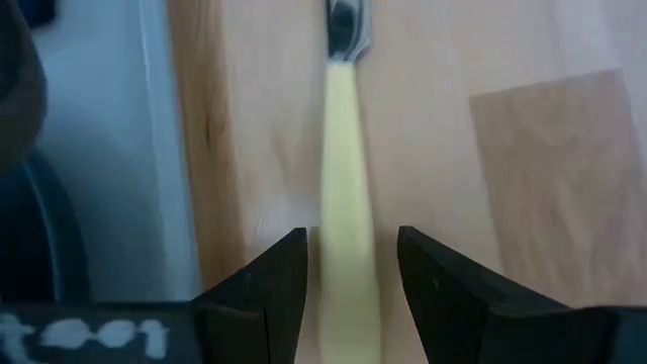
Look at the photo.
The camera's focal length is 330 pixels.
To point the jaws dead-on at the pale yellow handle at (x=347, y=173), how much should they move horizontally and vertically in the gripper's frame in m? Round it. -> left: 0.00 / up: 0.02
